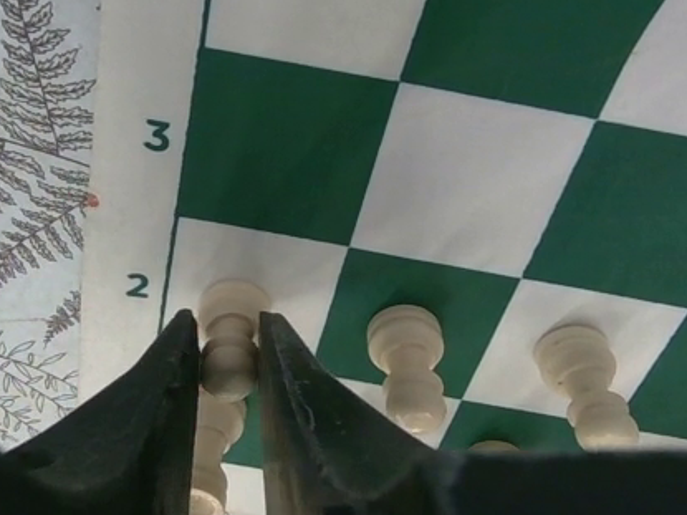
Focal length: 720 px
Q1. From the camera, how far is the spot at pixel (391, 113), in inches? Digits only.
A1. 5

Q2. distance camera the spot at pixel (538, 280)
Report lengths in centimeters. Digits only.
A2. 16

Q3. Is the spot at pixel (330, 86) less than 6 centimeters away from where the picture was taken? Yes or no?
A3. No

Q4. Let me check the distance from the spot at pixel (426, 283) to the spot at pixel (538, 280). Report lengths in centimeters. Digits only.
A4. 2

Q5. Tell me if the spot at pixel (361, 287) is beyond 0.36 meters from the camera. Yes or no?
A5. No

